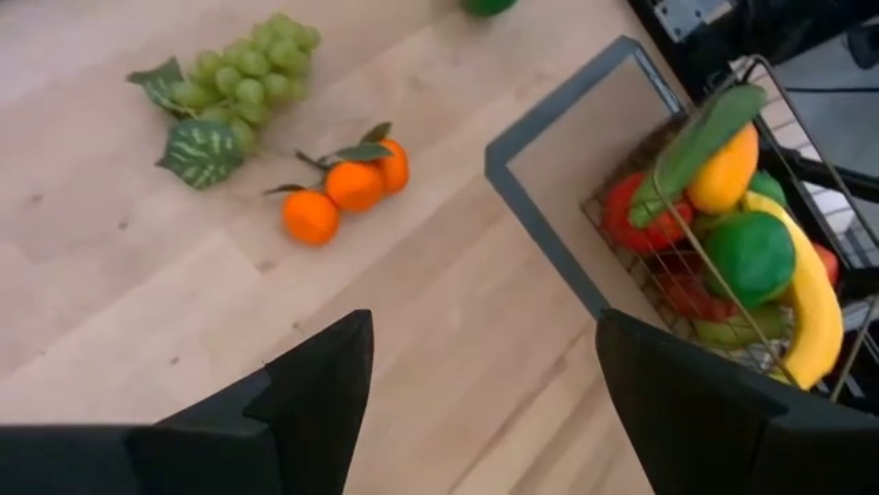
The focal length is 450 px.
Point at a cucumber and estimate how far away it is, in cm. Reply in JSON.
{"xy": [731, 110], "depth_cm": 38.0}
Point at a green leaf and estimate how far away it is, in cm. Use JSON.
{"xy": [202, 158], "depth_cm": 30.2}
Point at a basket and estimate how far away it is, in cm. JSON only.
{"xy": [669, 268], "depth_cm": 44.2}
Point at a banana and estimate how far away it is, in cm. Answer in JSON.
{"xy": [816, 345], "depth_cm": 38.2}
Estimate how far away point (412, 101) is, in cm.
40.9
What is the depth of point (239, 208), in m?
0.339
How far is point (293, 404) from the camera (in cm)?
6.4
